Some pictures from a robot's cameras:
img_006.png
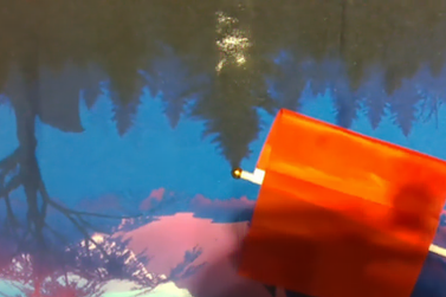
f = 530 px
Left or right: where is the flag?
right

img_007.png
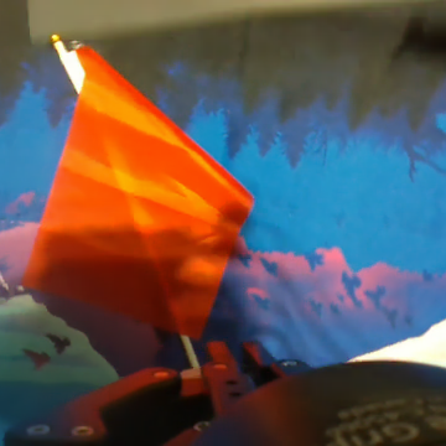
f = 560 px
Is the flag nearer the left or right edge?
left

